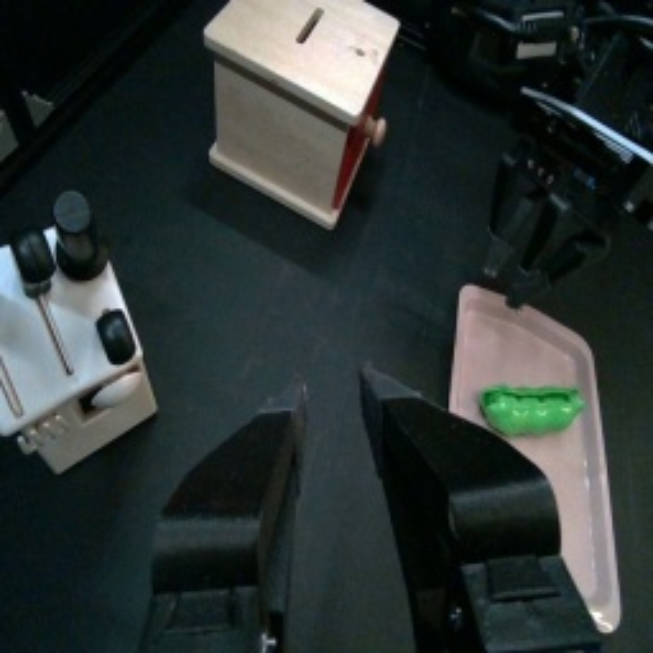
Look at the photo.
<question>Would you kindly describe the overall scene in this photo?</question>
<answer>Two black gripper jaws reach in from the bottom over a dark surface. A wooden box with a slotted top stands at the top, a white and wooden toy-like object with black knobs is on the left, and a pale pink tray holding a bright green object is on the right. Part of another black robotic gripper is visible at the upper right.</answer>
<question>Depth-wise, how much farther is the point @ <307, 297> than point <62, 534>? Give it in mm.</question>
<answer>Around 113 mm deeper.</answer>
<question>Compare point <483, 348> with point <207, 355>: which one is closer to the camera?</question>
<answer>Point <207, 355> is closer.</answer>
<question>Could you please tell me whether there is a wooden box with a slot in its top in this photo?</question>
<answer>Yes, there is.</answer>
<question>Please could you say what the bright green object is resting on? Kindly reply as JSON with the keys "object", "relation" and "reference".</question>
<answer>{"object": "bright green object", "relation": "on", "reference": "pale pink tray"}</answer>
